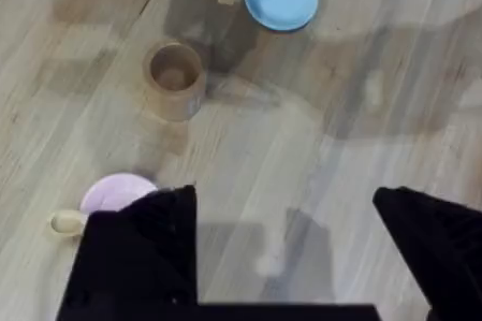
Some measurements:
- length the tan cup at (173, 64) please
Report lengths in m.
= 0.074
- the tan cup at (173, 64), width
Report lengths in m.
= 0.051
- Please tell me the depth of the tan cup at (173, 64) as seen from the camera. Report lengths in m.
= 0.366
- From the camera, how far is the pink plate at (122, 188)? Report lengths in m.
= 0.362
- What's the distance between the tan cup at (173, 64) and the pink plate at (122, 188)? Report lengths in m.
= 0.125
